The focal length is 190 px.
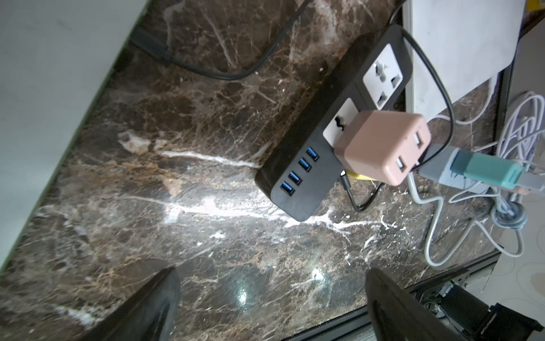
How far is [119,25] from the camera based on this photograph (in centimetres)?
9.6

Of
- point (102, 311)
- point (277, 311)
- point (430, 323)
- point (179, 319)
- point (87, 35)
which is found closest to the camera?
point (430, 323)

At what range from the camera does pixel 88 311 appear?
140mm

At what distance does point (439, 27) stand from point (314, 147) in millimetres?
172

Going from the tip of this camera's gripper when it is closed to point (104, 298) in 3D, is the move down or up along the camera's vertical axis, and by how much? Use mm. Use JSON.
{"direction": "down", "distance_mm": 39}

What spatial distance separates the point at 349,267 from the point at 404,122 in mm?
210

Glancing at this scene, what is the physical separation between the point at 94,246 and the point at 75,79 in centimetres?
10.0

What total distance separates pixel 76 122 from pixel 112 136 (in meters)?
0.02

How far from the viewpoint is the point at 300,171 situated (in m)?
0.14

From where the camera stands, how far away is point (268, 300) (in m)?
0.21

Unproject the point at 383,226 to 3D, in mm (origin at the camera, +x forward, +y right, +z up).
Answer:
(265, 158, -74)

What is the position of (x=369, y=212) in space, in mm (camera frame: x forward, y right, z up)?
(243, 128, -51)

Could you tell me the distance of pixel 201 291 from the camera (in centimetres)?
17.5

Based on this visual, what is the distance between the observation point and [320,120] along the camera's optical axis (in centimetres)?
13.9

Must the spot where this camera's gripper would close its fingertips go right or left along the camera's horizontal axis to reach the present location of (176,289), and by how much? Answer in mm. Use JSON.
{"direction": "left", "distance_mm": 46}

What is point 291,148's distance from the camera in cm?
14.6

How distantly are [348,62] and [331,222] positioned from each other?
0.501 ft

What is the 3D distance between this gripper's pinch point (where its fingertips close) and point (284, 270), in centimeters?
12.8

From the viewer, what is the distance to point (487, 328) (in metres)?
0.34

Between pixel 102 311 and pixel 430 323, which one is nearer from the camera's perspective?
pixel 430 323

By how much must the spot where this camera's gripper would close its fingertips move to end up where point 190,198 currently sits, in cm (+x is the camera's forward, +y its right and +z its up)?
(5.1, -6.1, 3.0)

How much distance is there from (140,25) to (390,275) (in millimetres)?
419

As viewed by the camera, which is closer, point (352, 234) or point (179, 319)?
point (179, 319)

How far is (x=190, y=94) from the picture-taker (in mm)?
127

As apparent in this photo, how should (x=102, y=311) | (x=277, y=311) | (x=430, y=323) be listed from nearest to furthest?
(x=430, y=323)
(x=102, y=311)
(x=277, y=311)

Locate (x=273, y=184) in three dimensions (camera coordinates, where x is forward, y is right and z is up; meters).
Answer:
(0.139, 0.003, -0.010)
